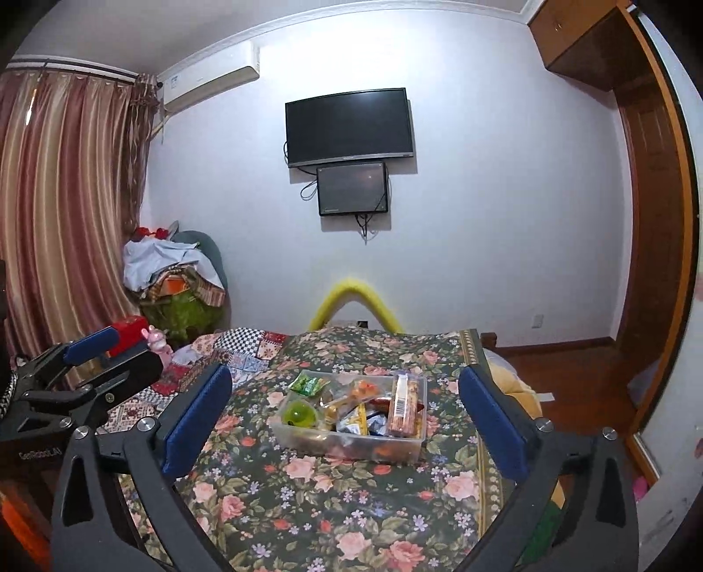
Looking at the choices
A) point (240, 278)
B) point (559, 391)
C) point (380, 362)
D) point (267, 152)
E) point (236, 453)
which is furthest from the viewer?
point (240, 278)

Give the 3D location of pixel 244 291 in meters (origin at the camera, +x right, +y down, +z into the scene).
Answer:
(-0.694, -0.005, 1.830)

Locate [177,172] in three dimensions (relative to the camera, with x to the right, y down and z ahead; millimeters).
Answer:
(-1291, -926, 1682)

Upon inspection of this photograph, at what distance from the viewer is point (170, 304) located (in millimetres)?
1423

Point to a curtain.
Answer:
[66,211]

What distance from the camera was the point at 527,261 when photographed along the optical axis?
55.77 inches

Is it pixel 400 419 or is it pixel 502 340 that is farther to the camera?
pixel 502 340

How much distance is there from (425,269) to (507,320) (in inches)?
26.56

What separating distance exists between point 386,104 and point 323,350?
4.415 ft

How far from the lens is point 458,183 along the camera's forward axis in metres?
1.38

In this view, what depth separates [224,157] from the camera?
1587 millimetres

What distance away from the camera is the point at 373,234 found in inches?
61.51

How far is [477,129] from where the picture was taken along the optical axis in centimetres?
124.6

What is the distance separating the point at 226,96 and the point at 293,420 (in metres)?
2.07

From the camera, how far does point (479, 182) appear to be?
1347 millimetres

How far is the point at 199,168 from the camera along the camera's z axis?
1640mm

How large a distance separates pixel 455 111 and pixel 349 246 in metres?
1.07

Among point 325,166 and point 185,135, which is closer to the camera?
point 325,166
